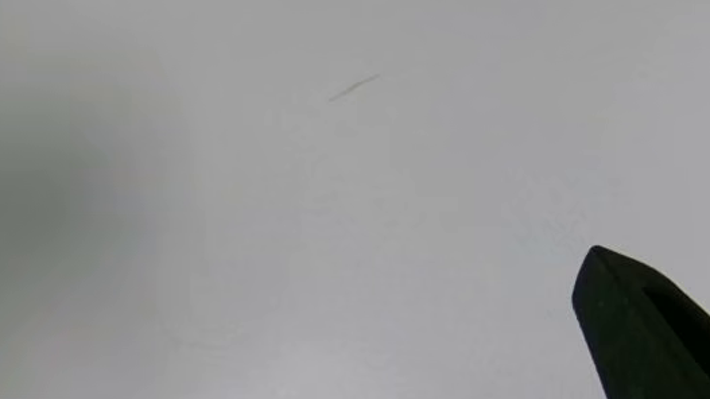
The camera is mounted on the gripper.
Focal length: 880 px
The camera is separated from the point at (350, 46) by 34.6 centimeters.
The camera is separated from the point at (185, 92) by 32.5 centimeters.
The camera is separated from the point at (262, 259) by 32.9 centimeters.
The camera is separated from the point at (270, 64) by 33.6 centimeters.
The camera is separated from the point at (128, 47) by 32.0 centimeters.
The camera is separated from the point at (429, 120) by 35.3 centimeters.
